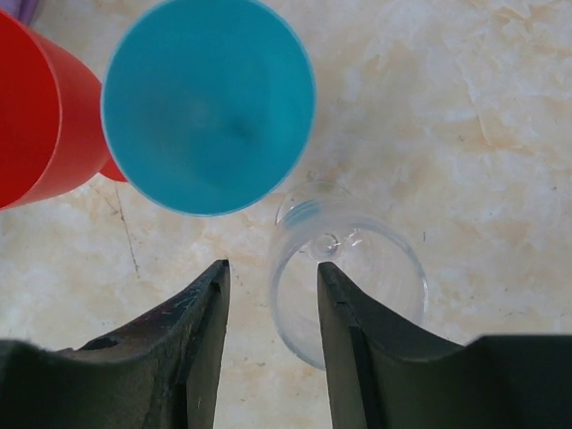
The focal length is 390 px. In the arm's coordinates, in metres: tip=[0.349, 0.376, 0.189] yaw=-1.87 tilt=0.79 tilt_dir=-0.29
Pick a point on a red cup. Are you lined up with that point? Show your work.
Red cup: pixel (36, 144)
Going straight down, the gripper lands at: (279, 219)
Offset right in the image ≈ -0.134 m
Offset up in the image ≈ 0.051 m
Image right, in the arm's axes = (cos(yaw), sin(yaw)) = (cos(-1.87), sin(-1.87)) = (-0.295, -0.956)
Image up, in the arm's axes = (-sin(yaw), cos(yaw)) = (0.956, -0.295)
Move = offset right · image right + offset up · image up = -0.134 · (-0.295, -0.956) + 0.051 · (0.956, -0.295) = (0.088, 0.113) m
Target = tip + move = (0.349, 0.376) + (0.088, 0.113) = (0.437, 0.489) m
Distance to move = √(0.088² + 0.113²) = 0.143 m
Lined up (within 0.02 m)? 0.143 ≥ 0.02, so no
